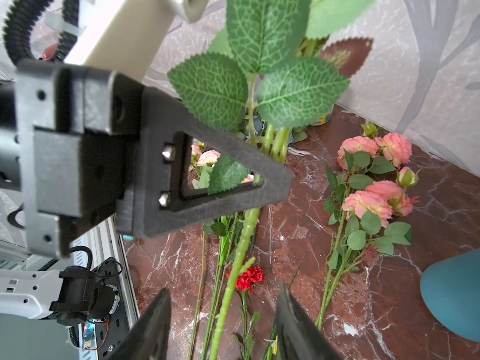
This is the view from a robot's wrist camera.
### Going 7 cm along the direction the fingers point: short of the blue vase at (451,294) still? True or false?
True

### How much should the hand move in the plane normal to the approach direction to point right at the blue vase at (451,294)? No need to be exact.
Right by 30 cm, then down by 15 cm

